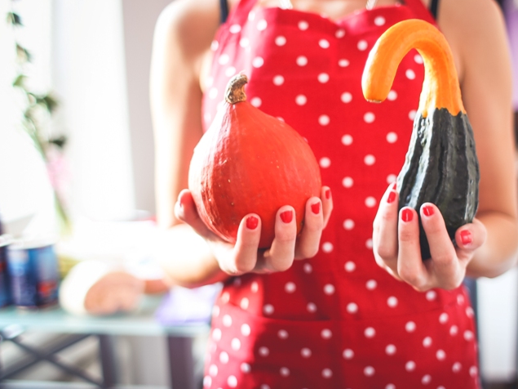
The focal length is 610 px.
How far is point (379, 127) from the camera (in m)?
0.692
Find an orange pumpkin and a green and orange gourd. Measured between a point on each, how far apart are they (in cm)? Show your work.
Orange pumpkin: at (251, 168), depth ~ 45.5 cm
Green and orange gourd: at (432, 127), depth ~ 44.7 cm
Difference across the image ~ 13.7 cm
Depth difference = 45.5 - 44.7 = 0.8 cm
Straight-line distance = sqrt(difference across the image**2 + depth difference**2) = sqrt(13.7**2 + 0.8**2) = 13.7 cm
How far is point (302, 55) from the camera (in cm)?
68.7
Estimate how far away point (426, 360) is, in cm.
75.2
